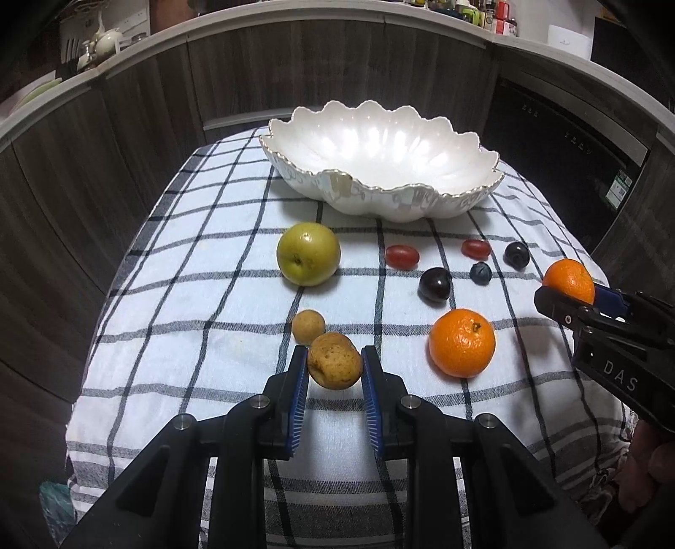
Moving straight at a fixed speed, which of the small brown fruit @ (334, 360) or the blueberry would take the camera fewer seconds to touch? the small brown fruit
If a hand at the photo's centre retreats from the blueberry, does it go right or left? left
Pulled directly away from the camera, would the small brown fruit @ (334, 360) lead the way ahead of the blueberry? no
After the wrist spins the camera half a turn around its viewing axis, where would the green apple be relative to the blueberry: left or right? right
